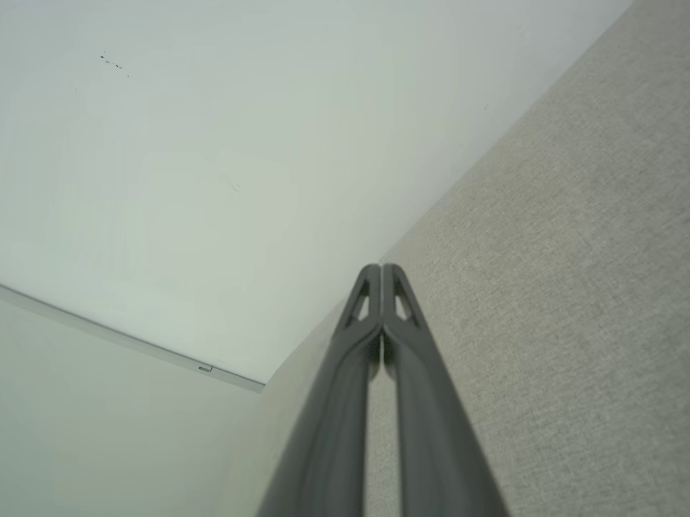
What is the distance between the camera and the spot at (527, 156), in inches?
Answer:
12.2 in
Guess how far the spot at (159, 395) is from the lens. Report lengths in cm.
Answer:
100.9 cm
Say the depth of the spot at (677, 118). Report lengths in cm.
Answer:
18.7 cm
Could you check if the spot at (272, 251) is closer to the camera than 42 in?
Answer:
Yes
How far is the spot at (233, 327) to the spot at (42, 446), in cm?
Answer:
48.0 cm
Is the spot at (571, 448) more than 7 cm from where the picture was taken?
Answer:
Yes
